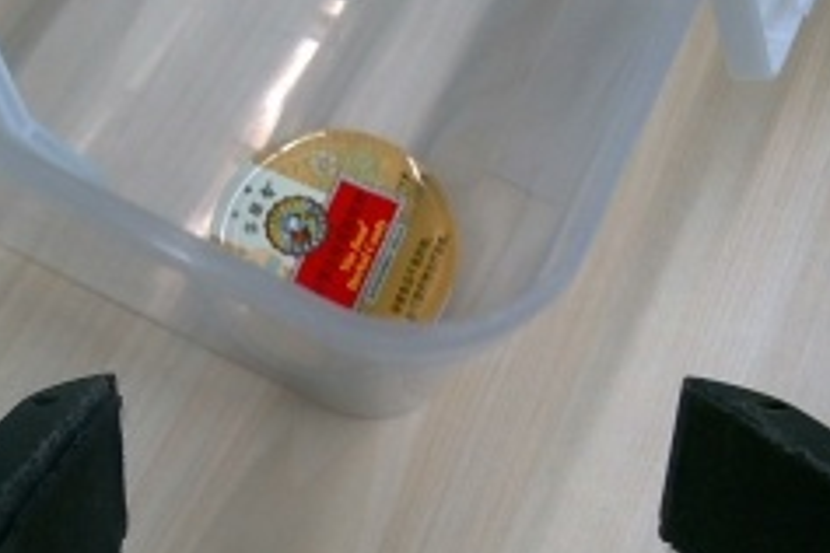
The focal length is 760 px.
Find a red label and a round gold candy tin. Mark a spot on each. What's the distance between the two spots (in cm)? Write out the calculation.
Red label: at (337, 264), depth ≈ 21.1 cm
Round gold candy tin: at (337, 218), depth ≈ 21.4 cm
Difference across the image ≈ 1.3 cm
Depth difference = 21.4 - 21.1 = 0.3 cm
Straight-line distance = √(difference across the image² + depth difference²) = √(1.3² + 0.3²) = 1.3 cm
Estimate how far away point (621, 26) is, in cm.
26.4
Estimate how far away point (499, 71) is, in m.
0.258
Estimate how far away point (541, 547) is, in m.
0.221
